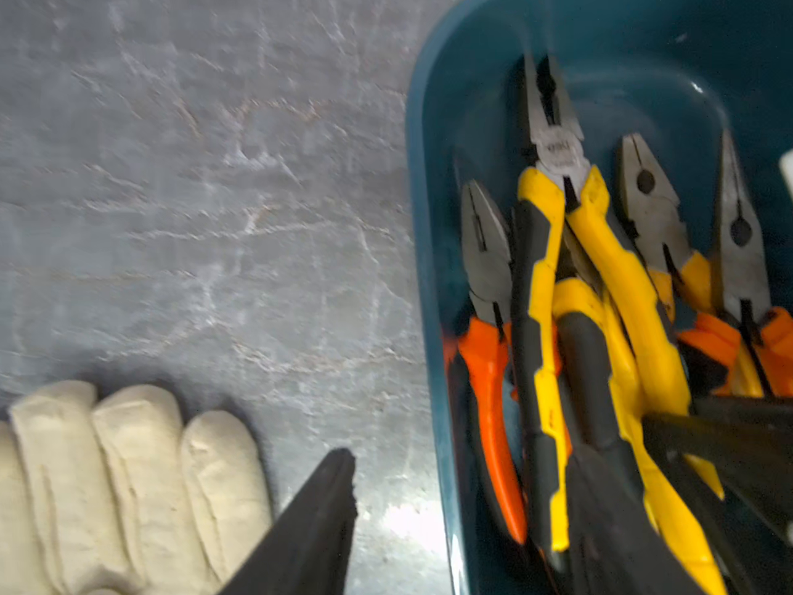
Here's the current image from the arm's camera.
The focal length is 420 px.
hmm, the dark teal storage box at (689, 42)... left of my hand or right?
right
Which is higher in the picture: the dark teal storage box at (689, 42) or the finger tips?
the dark teal storage box at (689, 42)
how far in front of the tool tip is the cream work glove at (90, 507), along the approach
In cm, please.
4.7 centimetres
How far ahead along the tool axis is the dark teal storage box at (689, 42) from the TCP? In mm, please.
136 millimetres
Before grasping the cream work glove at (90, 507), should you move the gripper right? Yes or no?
no
